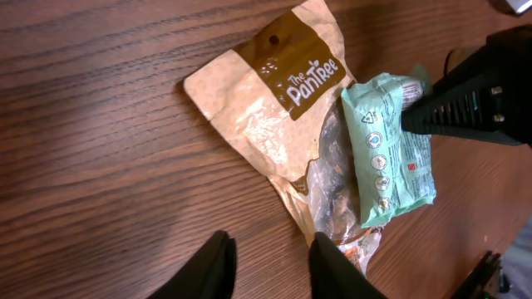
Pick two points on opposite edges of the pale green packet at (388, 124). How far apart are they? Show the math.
Real size ≈ 12.1 cm
Opposite edges: (380, 74), (402, 213)
Size in pixels = √((402 − 380)² + (213 − 74)²) = 141 px
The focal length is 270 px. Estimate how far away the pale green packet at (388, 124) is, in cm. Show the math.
Distance = focal length × real size / size in pixels = 270 × 12.1 / 141 = 23.2 cm
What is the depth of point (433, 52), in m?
0.35
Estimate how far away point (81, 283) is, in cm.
14.8
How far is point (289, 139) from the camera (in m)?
0.19
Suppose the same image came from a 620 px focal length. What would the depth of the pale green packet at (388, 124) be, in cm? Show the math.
Distance = focal length × real size / size in pixels = 620 × 12.1 / 141 = 53.2 cm
